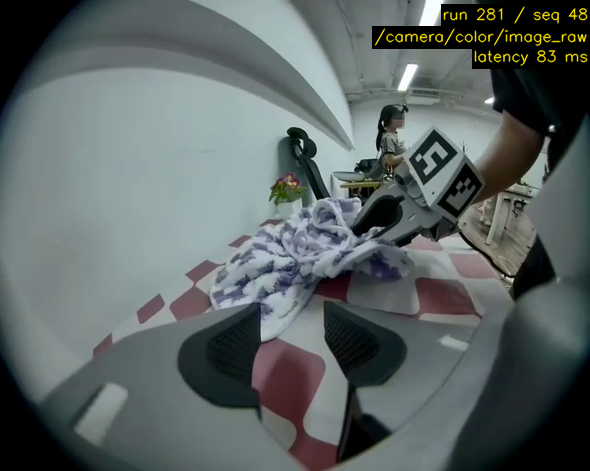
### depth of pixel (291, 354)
Looks like 10.7 cm.

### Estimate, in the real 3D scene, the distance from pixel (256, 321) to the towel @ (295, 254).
Looks like 13.0 cm.

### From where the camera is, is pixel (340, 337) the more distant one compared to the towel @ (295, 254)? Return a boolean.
false

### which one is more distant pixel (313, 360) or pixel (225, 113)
Farther: pixel (225, 113)

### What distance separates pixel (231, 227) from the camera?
The camera is 51.5 cm from pixel (231, 227).

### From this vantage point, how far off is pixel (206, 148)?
Estimated at 39.9 cm.

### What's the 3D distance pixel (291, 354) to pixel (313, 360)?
About 2.1 cm, straight-line.

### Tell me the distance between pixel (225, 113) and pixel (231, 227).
Around 48.4 cm.

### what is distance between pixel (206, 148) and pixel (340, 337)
That's roughly 60.3 cm.

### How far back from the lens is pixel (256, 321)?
Close to 8.6 cm.

